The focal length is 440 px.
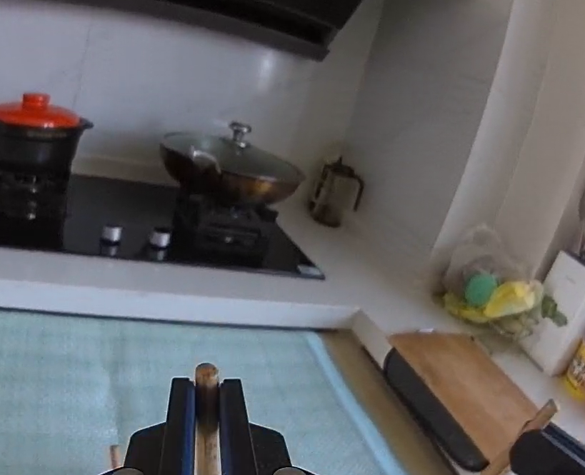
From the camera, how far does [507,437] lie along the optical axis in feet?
1.81

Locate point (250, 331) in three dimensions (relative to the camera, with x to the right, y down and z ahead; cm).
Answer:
(-6.9, 15.6, 72.7)

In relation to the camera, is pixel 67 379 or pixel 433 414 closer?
pixel 67 379

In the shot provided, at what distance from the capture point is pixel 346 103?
129.8 centimetres

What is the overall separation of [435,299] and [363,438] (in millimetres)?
499

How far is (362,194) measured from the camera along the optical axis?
4.047 feet

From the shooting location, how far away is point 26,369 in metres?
0.46

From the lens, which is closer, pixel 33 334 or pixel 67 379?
pixel 67 379

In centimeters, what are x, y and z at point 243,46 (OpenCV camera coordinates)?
(-11.2, -51.6, 110.5)

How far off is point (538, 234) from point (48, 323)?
101.7 centimetres

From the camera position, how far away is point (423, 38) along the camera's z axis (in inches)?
41.61

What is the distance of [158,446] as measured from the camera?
0.08 metres

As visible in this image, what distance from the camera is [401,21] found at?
113.4 centimetres

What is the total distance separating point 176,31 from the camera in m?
1.02

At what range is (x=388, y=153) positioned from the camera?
116.1 cm

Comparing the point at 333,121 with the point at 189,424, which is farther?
the point at 333,121

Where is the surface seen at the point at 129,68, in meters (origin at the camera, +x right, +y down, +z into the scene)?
(-0.391, -0.437, 1.007)

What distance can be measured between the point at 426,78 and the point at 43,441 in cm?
110.1

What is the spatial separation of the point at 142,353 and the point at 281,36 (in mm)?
842

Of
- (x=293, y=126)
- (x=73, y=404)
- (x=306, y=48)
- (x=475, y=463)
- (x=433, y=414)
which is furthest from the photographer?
(x=293, y=126)

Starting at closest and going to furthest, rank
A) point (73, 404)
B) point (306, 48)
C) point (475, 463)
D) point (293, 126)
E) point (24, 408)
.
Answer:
point (24, 408), point (73, 404), point (475, 463), point (306, 48), point (293, 126)

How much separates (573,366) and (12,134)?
1.25 meters

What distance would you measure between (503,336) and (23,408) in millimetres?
978
